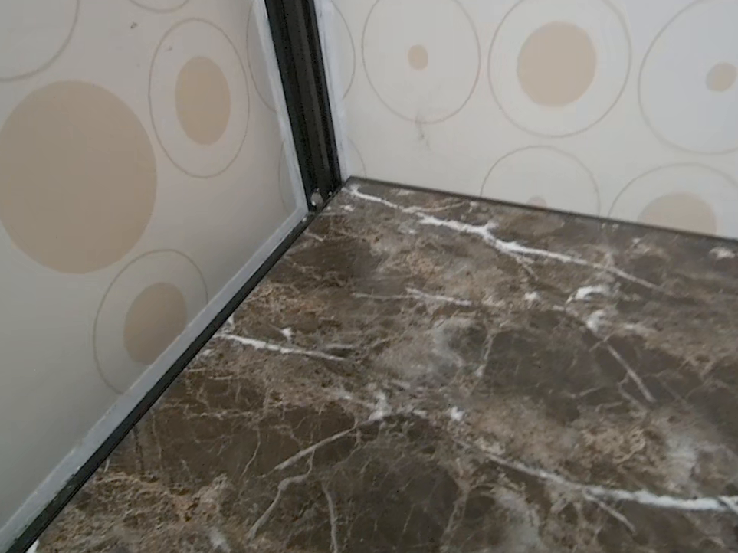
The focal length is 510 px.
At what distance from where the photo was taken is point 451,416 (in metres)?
0.280

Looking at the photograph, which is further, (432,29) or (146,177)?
(432,29)

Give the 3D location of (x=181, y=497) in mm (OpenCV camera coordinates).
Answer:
(-95, 106, 265)

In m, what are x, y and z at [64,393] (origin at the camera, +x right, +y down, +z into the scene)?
(-0.189, 0.069, 0.330)

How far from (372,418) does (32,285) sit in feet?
0.673

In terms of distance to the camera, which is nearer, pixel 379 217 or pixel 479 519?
pixel 479 519

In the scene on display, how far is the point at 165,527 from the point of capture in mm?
254

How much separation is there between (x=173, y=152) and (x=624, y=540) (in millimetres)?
354

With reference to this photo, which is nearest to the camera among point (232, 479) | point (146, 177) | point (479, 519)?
point (479, 519)

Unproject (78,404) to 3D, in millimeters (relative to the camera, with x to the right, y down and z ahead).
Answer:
(-187, 78, 342)

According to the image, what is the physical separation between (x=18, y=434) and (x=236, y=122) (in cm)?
25.7

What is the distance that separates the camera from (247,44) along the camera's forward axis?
0.429m

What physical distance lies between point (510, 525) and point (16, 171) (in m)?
0.302

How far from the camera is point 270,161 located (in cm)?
48.2

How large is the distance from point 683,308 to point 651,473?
122 mm

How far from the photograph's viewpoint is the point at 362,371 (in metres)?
0.311

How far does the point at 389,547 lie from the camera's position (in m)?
0.233

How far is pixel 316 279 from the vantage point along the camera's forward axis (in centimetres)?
38.2

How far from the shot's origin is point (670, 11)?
337 millimetres

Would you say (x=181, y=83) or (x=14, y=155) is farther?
(x=181, y=83)

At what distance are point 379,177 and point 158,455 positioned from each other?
12.57 inches

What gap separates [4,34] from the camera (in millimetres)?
270

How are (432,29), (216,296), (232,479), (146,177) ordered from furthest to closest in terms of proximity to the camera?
(216,296)
(432,29)
(146,177)
(232,479)
